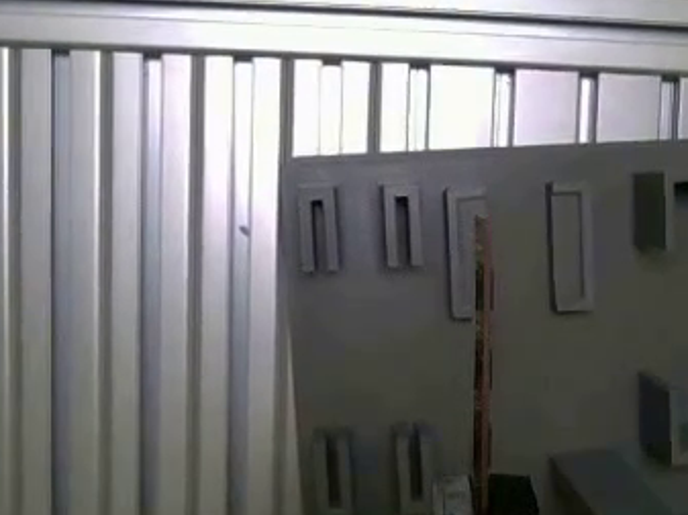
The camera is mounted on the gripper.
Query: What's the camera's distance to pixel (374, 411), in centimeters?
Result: 36.9
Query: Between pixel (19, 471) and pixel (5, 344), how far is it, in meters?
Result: 0.059
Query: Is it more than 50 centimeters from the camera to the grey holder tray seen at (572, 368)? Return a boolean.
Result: False
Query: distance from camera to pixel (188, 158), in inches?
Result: 14.5
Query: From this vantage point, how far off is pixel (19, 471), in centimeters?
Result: 38.1
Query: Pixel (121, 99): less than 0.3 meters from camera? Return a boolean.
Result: False
